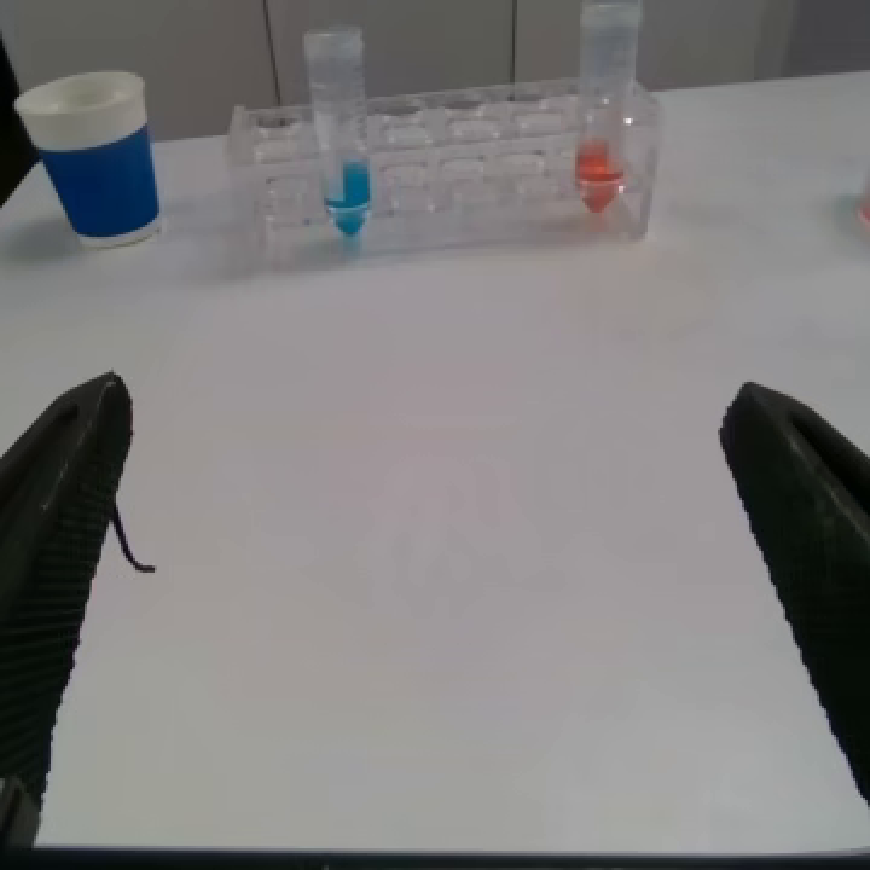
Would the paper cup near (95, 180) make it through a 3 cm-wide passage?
No

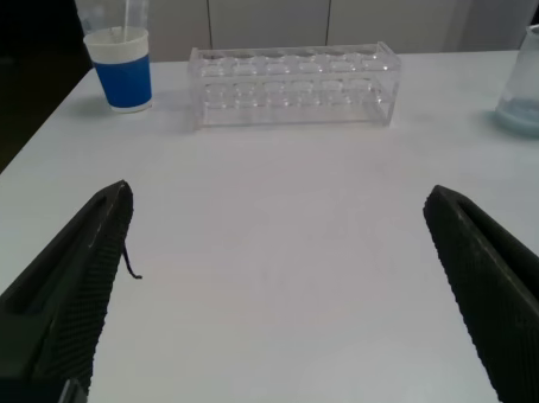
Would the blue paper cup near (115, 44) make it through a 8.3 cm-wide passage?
Yes

